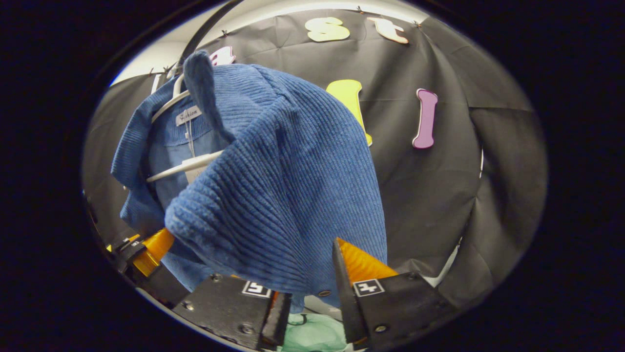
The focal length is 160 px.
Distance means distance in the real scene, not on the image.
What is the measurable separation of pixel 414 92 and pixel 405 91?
0.046m

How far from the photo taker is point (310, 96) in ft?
0.356

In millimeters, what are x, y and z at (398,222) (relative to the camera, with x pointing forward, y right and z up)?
(691, 436, -249)

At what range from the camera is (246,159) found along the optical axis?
7.6 centimetres

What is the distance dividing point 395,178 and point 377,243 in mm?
544

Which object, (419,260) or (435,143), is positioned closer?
(435,143)

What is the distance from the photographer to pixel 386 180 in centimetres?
60.1

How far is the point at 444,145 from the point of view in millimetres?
531

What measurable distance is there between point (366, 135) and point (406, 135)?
0.181 m

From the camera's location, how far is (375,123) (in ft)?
1.678

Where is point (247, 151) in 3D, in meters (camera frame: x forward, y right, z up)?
(0.076, -0.035, 0.017)

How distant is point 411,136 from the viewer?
522 millimetres

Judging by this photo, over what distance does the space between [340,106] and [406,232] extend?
86.9 cm

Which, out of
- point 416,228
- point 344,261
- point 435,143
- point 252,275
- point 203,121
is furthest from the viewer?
point 416,228

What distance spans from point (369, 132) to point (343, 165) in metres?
0.470

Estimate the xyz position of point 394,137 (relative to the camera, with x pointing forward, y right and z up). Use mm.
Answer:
(526, 313, 188)

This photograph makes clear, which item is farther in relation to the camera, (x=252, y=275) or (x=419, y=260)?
(x=419, y=260)

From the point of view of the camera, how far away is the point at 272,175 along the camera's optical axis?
95 mm

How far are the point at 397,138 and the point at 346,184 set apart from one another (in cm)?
53.0

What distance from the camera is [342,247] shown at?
0.116 meters

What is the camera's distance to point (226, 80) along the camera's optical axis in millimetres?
76

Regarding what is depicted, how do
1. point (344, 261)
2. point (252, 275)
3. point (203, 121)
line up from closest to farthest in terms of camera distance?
point (252, 275) < point (344, 261) < point (203, 121)

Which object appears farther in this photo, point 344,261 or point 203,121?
point 203,121
